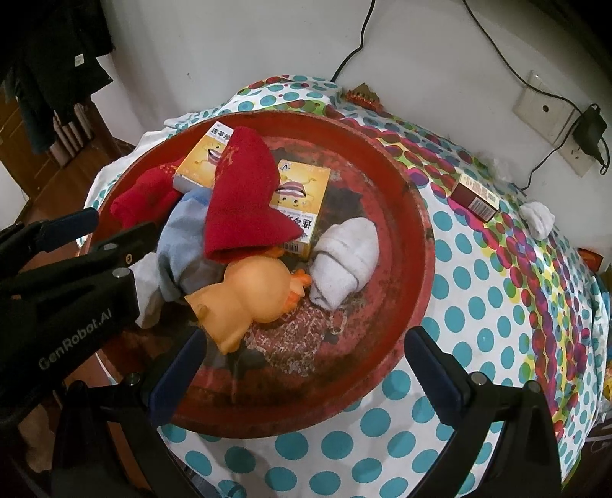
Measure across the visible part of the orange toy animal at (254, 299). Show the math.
Real span ~ 4.7 cm
Endpoints: (229, 264), (269, 321)
Span in pixels = sqrt((269 - 229)**2 + (321 - 264)**2) = 70 px
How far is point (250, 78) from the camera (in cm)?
39.3
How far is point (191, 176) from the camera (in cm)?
18.1
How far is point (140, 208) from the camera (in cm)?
16.9
